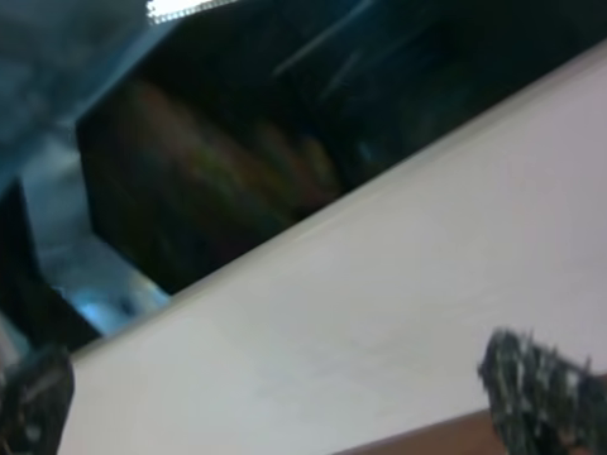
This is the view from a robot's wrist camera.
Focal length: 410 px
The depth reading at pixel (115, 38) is 0.843 m.
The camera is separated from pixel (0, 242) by 1.003 m.
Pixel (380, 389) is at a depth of 0.679 m.
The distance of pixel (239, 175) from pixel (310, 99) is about 0.201 m.
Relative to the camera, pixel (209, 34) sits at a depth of 0.795 m.
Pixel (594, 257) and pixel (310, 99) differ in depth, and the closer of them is pixel (594, 257).
